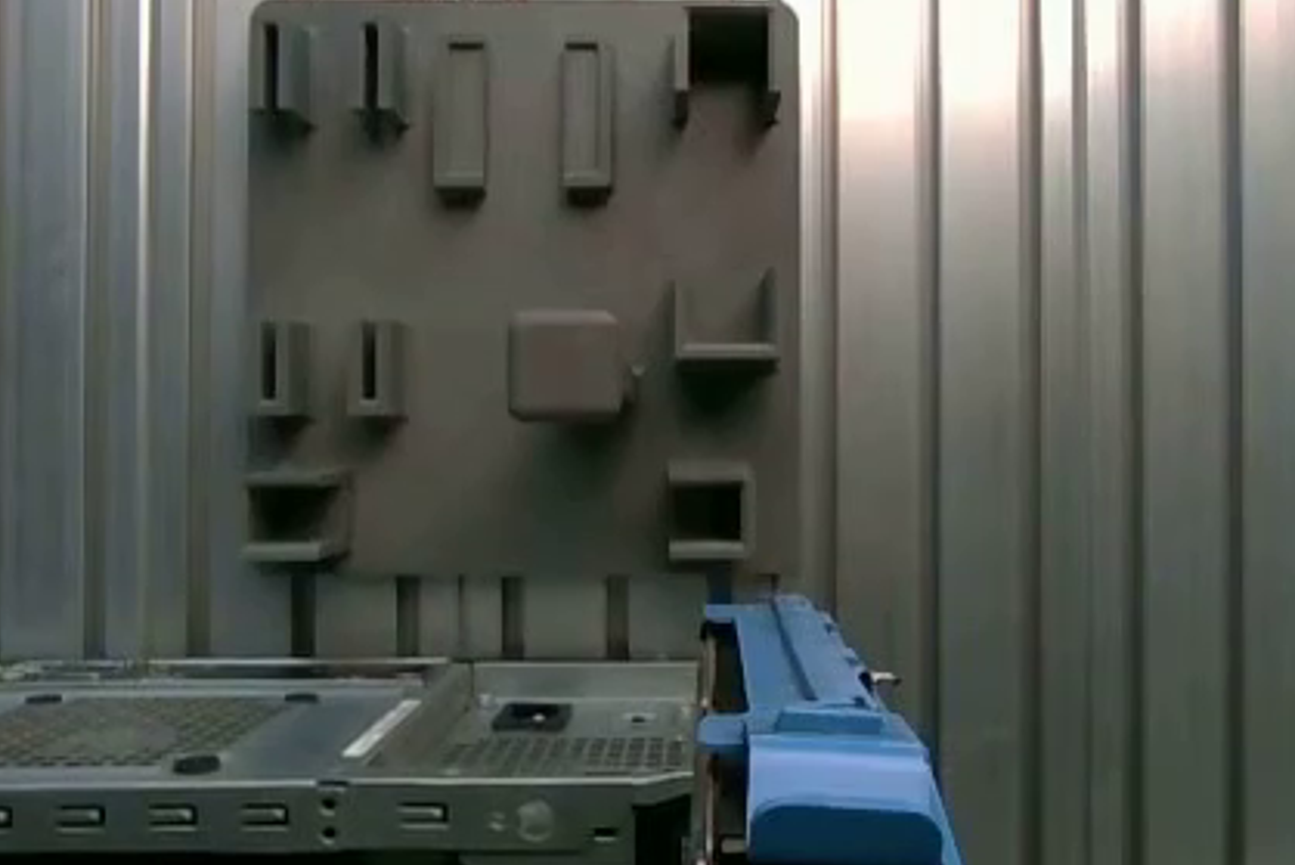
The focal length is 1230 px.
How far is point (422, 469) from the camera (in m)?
0.456
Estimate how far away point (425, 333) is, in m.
0.457
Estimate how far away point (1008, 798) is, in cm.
47.0
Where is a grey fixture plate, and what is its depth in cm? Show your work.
Location: (528, 206)
Edges: (523, 4), (523, 572)
Span in the image = 572 - 4 = 568 px
Physical span ~ 21.2 cm
Depth = focal length * physical span / span in the image = 1230 * 21.2 / 568 = 45.9 cm
